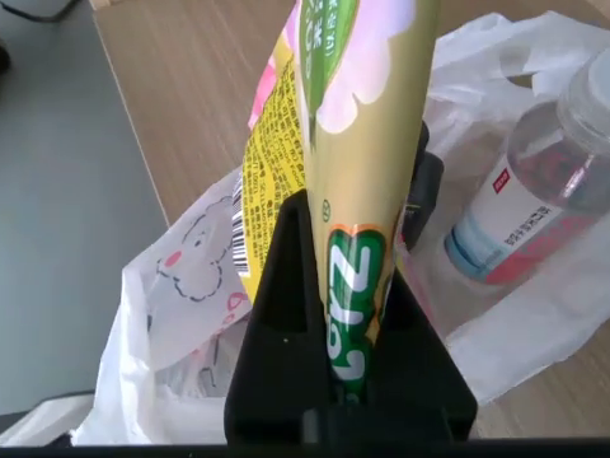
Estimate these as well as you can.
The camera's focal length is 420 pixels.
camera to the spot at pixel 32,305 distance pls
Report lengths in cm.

98.8 centimeters or so.

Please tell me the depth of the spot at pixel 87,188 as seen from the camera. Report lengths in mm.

1116 millimeters or so.

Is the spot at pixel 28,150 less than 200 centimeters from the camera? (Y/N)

Y

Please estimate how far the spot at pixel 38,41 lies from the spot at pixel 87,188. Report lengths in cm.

Around 67.4 centimeters.

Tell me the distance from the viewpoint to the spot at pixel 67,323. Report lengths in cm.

Estimated at 96.4 centimeters.

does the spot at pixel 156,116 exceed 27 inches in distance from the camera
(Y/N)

N

